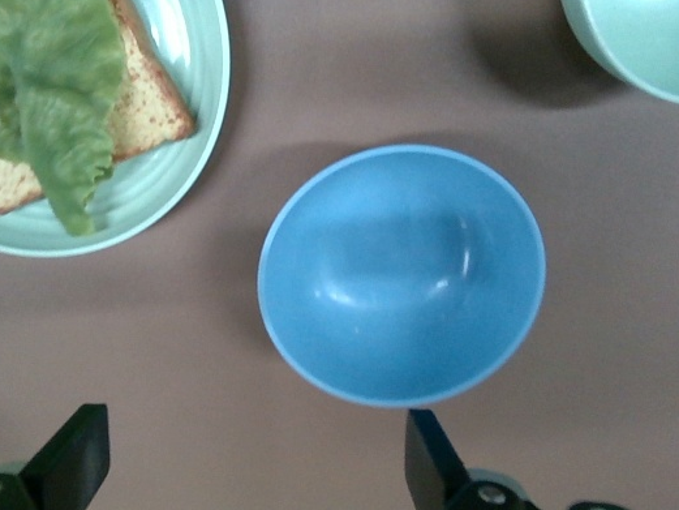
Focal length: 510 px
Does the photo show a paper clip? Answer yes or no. No.
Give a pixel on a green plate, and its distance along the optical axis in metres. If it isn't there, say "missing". (201, 71), 0.250 metres
